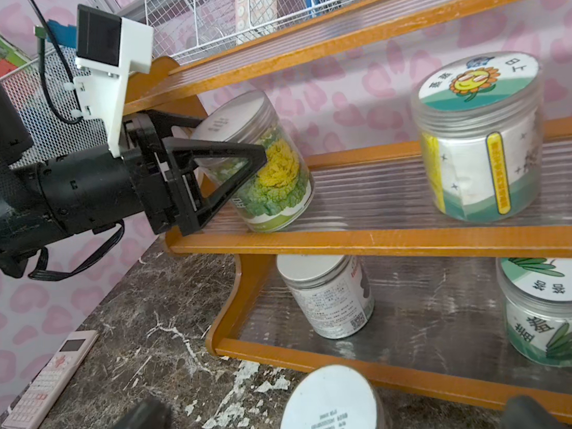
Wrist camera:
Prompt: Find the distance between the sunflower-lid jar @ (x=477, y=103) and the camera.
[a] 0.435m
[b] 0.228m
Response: [b]

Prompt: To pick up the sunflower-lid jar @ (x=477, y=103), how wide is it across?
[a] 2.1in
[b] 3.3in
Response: [b]

